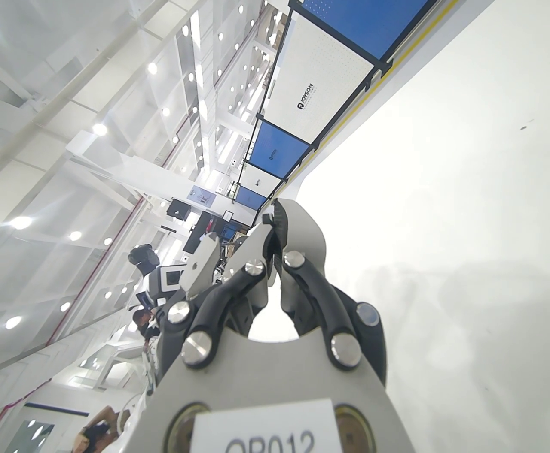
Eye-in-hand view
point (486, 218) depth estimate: 0.153 m.
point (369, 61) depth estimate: 1.877 m.
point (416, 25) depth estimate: 1.564 m.
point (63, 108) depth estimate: 3.264 m.
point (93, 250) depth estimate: 4.720 m.
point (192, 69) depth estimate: 5.066 m.
